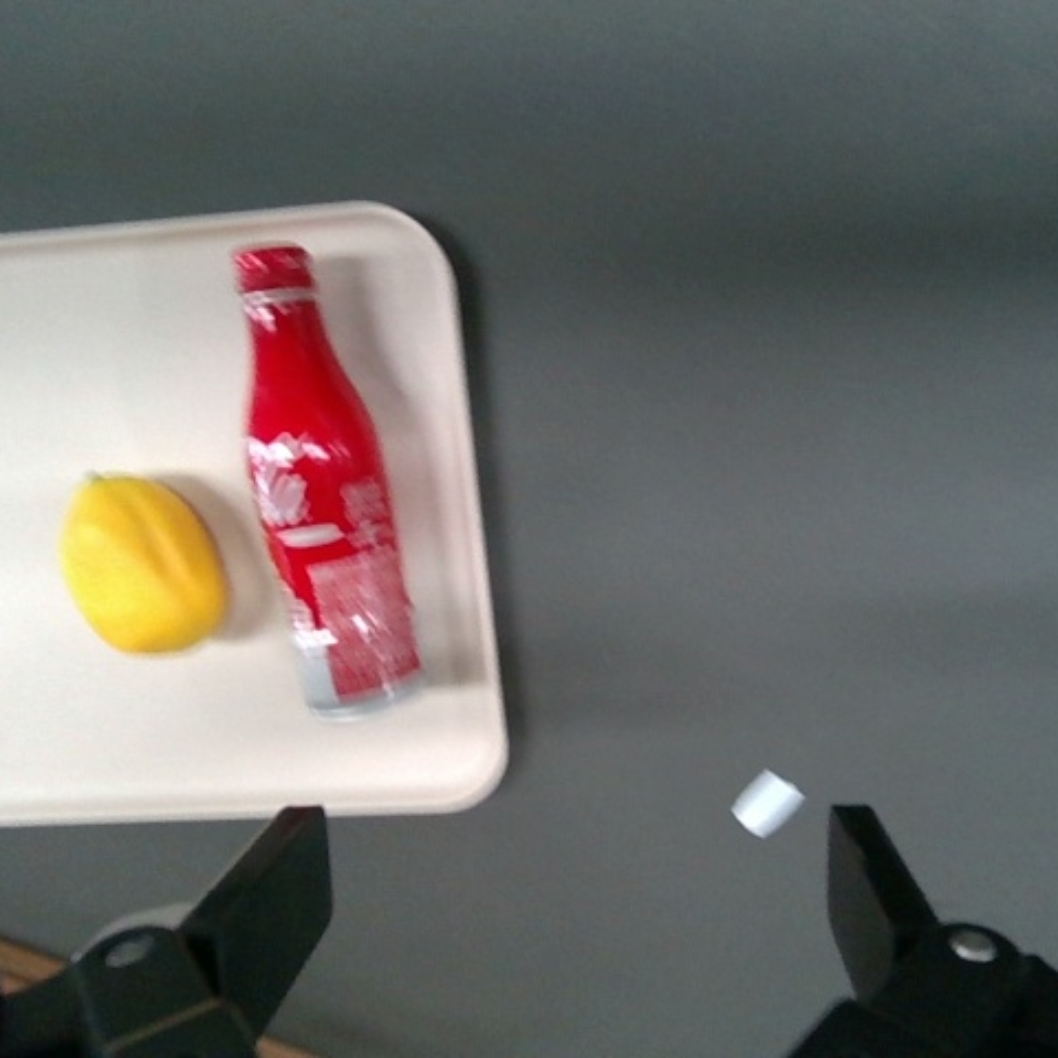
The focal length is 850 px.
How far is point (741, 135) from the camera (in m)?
0.335
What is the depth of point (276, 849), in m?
0.123
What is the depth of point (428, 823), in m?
0.407
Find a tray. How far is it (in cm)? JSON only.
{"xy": [38, 728], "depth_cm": 40.5}
